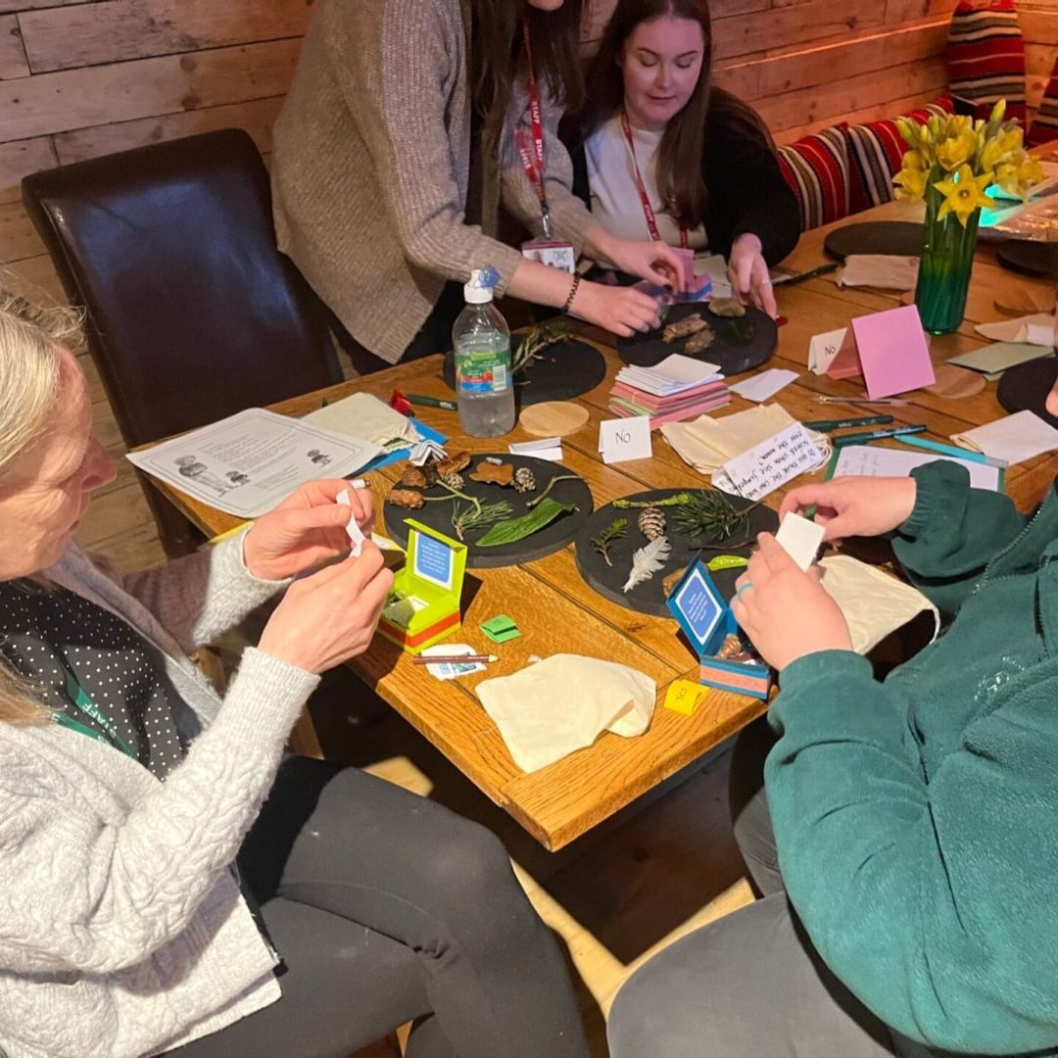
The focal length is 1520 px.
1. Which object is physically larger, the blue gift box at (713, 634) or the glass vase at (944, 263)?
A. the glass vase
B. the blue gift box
A.
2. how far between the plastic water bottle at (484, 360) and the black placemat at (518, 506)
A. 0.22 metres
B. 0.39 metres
A.
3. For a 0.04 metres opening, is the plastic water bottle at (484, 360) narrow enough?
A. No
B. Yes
A.
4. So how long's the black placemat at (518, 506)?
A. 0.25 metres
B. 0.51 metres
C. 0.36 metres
A.
